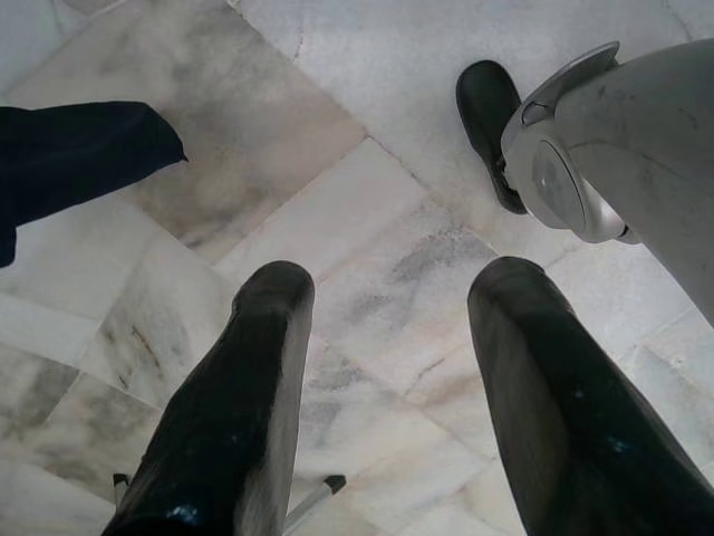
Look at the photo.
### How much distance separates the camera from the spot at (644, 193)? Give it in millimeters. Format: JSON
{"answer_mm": 156}

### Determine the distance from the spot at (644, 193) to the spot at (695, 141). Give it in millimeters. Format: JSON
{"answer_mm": 29}

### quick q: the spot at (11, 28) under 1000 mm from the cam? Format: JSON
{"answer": true}

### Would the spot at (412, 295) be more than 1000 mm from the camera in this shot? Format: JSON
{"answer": false}

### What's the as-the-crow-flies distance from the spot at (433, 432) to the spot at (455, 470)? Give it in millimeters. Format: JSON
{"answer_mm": 91}

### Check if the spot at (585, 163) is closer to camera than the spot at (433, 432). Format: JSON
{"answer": true}

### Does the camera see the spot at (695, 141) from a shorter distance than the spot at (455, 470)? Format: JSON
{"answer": true}

